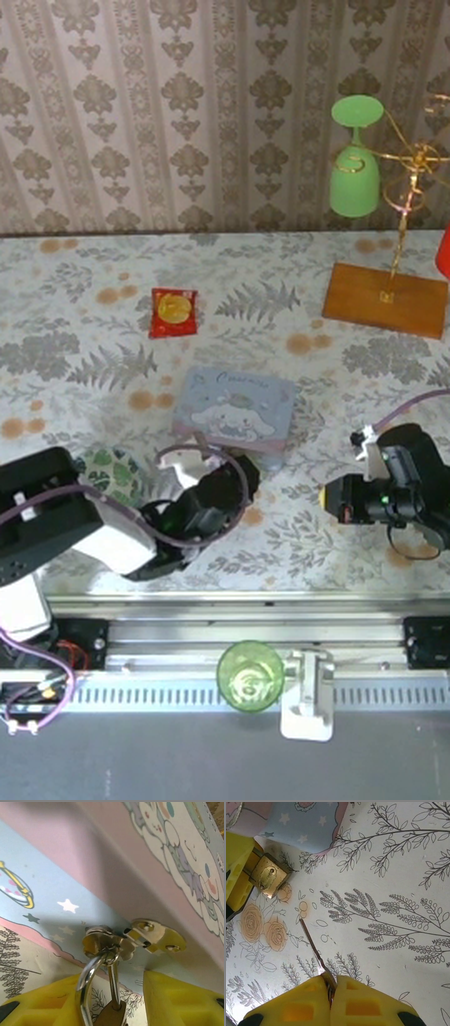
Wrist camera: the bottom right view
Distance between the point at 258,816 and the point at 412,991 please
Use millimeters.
123 millimeters
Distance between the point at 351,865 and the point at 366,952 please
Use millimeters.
58 millimeters
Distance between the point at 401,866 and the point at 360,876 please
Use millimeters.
27 millimeters
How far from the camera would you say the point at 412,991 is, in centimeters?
12.3 centimeters
